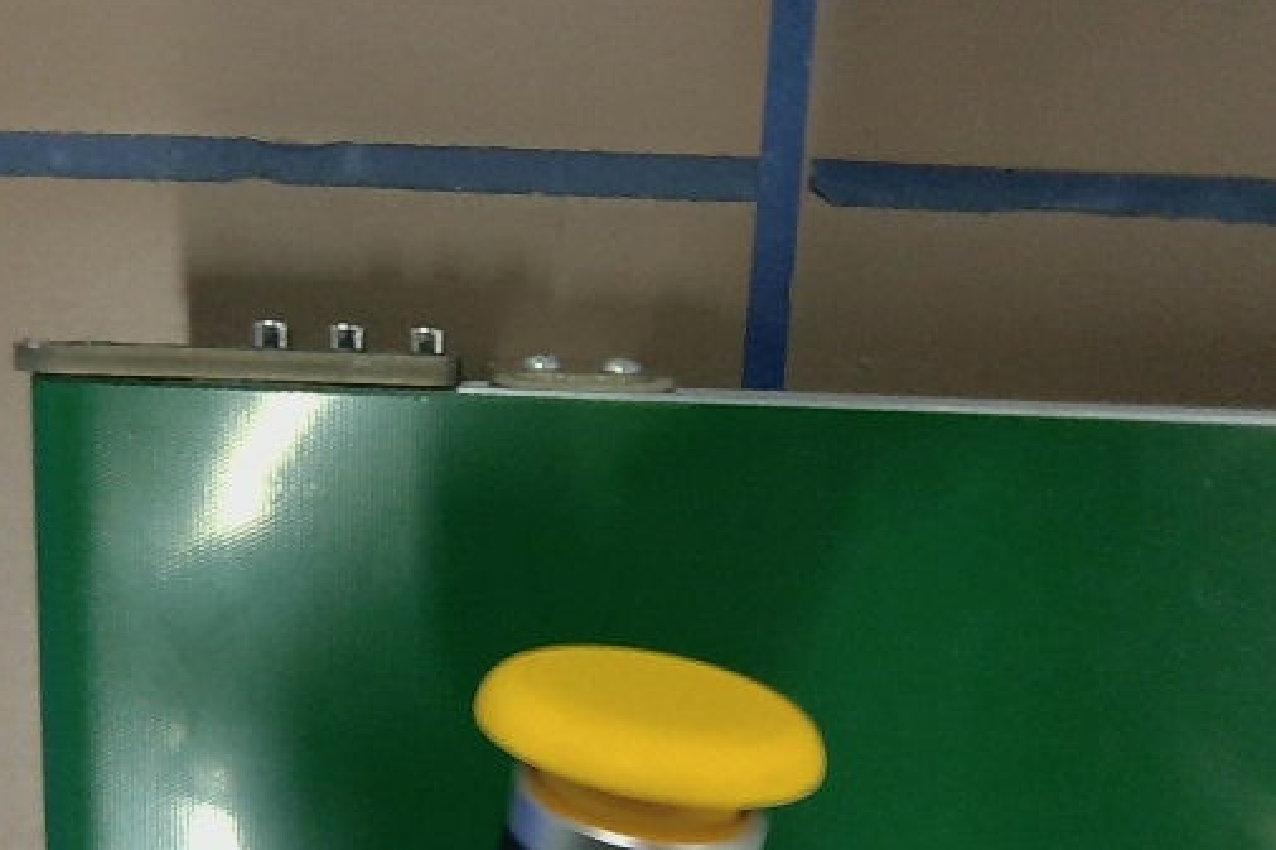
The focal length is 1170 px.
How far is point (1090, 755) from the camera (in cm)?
22.1
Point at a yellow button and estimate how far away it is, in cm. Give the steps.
Position in the image: (621, 722)
Edges: (478, 695), (823, 758)
Apparent size = √((823 − 478)² + (758 − 695)²) = 351 px
Real size ≈ 4.4 cm
Depth = focal length × real size / apparent size = 1170 × 4.4 / 351 = 14.7 cm
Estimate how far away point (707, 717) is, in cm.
14.2
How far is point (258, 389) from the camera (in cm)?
21.0
